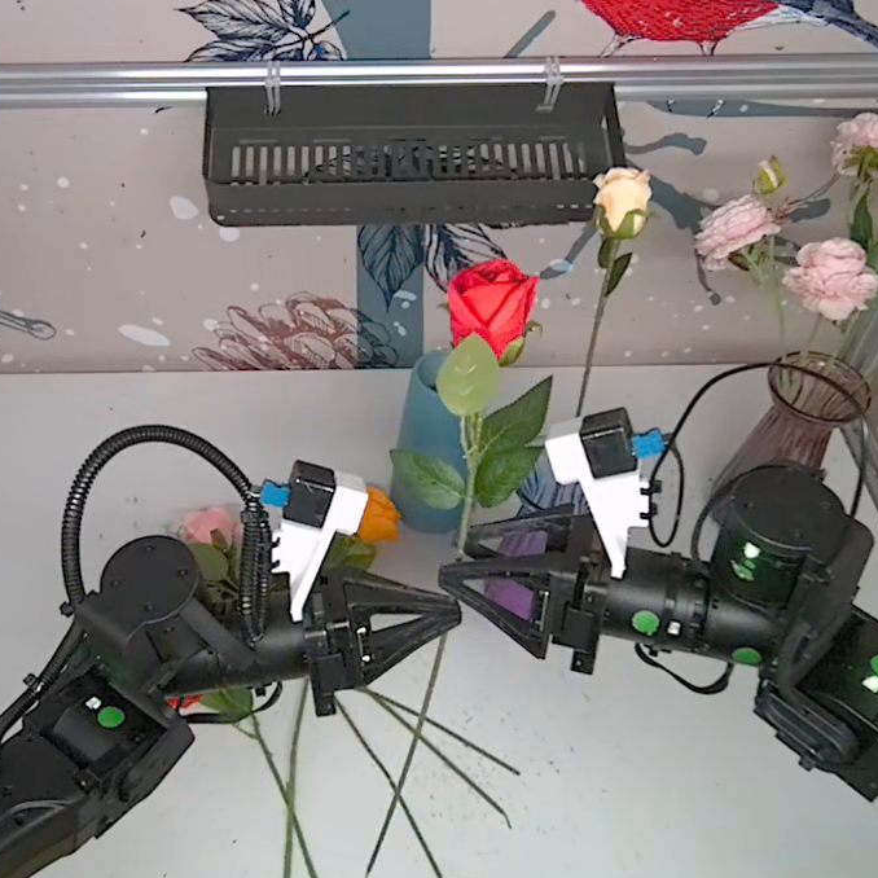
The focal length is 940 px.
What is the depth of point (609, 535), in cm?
54.9
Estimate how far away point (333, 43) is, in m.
0.97
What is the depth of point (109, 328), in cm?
124.9
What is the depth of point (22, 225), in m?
1.11
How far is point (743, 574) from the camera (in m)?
0.51
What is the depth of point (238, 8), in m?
0.94
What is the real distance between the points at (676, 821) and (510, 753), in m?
0.16
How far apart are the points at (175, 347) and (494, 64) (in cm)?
55.2
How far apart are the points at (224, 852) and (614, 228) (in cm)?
64.9
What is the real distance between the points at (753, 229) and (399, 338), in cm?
48.3
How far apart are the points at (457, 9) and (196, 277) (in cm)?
44.9
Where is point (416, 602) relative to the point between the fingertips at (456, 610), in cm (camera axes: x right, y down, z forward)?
-2.7, -0.7, -1.4
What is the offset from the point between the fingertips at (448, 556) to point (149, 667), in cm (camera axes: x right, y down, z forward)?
-18.1, 5.8, -6.4
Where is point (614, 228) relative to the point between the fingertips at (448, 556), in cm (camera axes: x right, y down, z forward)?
16.0, -25.8, 18.6
